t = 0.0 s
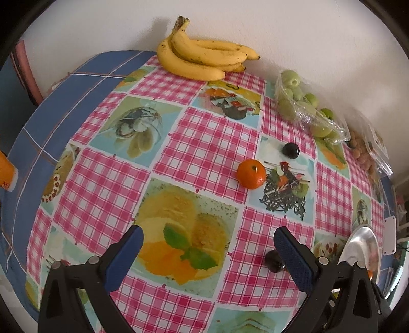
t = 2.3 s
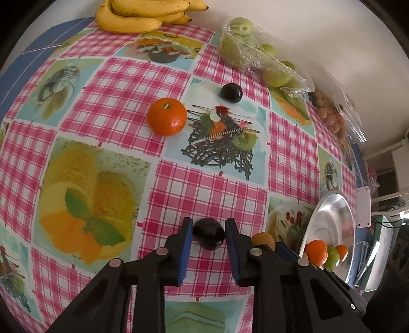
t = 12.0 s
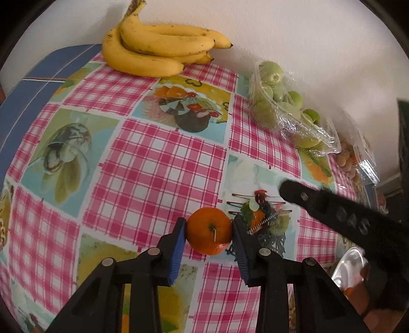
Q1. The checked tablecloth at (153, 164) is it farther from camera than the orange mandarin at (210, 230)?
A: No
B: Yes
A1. B: Yes

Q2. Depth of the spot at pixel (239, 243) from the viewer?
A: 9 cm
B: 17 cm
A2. A: 9 cm

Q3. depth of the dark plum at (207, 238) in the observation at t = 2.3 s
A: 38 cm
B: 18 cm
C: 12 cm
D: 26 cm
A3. C: 12 cm

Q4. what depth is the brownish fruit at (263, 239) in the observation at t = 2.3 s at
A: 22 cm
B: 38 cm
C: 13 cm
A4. C: 13 cm

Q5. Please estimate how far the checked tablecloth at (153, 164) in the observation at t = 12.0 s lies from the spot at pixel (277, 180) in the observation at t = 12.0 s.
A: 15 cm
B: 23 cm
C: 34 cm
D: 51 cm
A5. A: 15 cm

